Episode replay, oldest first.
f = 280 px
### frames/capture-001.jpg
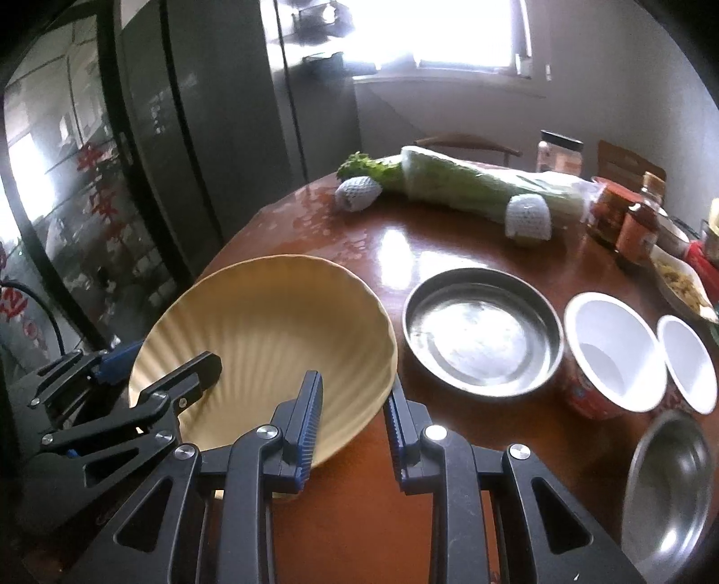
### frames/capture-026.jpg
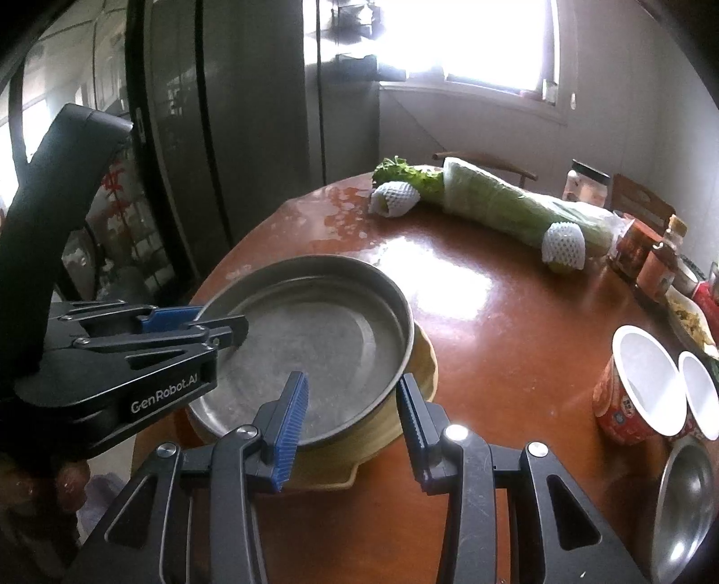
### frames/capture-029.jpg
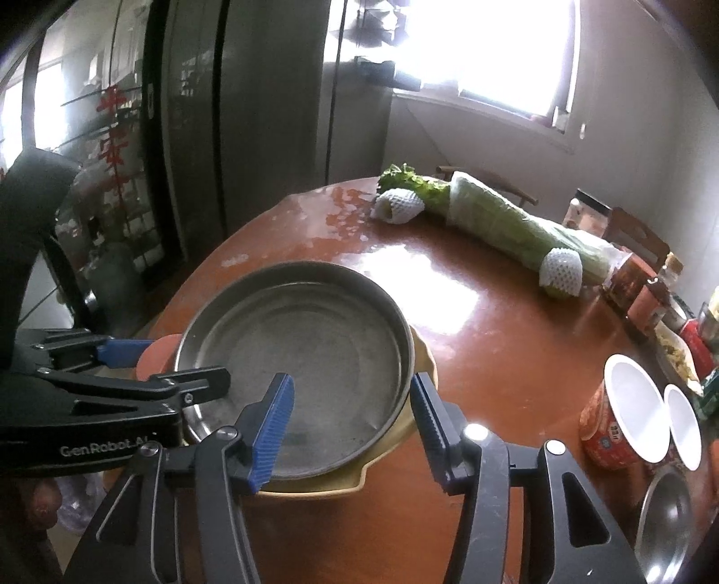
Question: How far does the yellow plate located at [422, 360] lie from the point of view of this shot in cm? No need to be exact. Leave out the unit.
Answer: 15

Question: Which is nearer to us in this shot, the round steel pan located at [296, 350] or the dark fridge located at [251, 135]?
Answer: round steel pan

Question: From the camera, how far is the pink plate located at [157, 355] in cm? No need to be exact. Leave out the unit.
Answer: 15

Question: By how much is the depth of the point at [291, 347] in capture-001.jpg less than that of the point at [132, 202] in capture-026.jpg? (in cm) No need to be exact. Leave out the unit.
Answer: 96

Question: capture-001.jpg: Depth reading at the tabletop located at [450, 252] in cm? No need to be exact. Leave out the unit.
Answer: 31

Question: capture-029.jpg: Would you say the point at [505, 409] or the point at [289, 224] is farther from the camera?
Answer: point at [289, 224]

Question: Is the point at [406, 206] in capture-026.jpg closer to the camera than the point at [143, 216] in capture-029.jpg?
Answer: yes

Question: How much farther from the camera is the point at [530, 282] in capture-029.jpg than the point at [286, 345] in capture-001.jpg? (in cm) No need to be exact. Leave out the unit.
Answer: 17

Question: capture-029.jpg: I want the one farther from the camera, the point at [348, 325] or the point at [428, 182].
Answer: point at [428, 182]

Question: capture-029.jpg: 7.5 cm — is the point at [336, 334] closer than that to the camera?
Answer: no

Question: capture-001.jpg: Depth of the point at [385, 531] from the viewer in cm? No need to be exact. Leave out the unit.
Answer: 12

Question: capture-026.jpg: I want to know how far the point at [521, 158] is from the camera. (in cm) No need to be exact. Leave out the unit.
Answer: 100

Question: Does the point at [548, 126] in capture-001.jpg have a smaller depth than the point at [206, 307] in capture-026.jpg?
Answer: no

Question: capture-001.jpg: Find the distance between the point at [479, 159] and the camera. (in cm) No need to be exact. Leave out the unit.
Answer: 108

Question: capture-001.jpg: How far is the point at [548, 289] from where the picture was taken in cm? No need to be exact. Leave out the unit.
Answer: 25

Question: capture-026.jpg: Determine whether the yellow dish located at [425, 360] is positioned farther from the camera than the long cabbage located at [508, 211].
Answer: no

